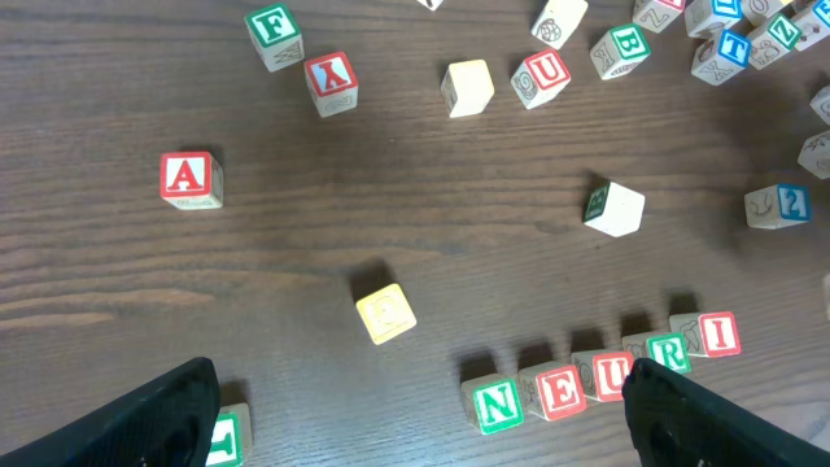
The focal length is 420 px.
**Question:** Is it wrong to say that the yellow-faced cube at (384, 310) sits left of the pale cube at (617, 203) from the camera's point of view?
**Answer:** No

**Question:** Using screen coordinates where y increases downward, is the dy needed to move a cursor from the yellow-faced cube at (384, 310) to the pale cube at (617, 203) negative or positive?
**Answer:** Negative

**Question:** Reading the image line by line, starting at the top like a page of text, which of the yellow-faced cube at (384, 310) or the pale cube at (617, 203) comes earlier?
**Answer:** The pale cube

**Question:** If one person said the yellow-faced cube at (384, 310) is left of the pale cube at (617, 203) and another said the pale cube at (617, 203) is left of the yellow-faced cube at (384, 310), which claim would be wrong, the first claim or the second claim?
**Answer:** The second claim

